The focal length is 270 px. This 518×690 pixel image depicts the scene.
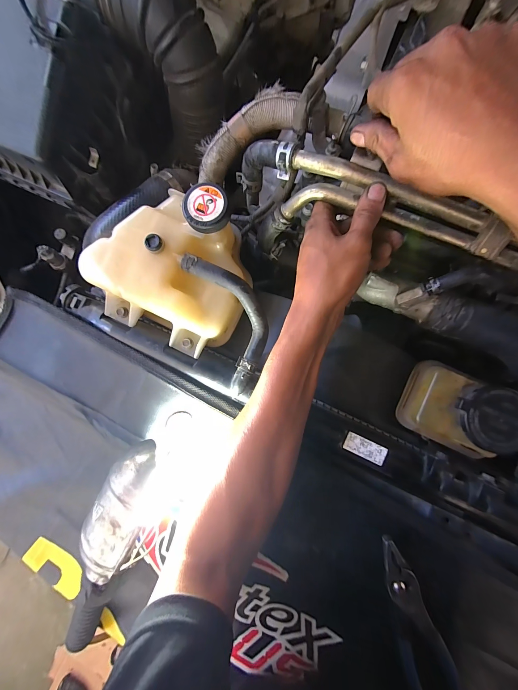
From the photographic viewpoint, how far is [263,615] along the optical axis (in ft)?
0.990

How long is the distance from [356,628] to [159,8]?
74.3cm

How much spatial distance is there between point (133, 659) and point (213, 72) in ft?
2.018

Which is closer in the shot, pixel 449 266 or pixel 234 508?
pixel 234 508

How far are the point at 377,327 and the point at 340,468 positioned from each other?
311mm

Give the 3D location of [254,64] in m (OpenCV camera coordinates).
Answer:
(-0.011, -0.664, 0.630)

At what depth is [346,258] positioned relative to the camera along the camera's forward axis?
0.235 m

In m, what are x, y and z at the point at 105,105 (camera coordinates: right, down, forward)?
(-0.211, -0.329, 0.365)

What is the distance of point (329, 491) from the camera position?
11.84 inches

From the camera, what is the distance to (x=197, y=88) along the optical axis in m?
0.373

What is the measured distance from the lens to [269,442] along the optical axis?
24.4 cm

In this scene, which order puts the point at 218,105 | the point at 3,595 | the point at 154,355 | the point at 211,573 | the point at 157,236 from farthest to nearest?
the point at 3,595 → the point at 218,105 → the point at 154,355 → the point at 157,236 → the point at 211,573

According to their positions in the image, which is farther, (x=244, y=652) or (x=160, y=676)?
(x=244, y=652)

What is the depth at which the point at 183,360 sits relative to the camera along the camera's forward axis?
1.026 feet

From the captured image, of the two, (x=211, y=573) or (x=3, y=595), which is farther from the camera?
(x=3, y=595)

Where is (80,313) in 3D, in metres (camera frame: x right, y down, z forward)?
(-0.221, -0.039, 0.329)

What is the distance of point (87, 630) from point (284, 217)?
537 mm

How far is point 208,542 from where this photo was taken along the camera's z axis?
0.231 m

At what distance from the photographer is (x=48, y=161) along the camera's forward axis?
0.337 m

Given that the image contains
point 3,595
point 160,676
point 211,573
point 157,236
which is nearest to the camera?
point 160,676

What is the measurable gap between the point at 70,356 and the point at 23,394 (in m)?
0.093

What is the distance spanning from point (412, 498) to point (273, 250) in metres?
0.343

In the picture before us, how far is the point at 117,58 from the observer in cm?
35.4
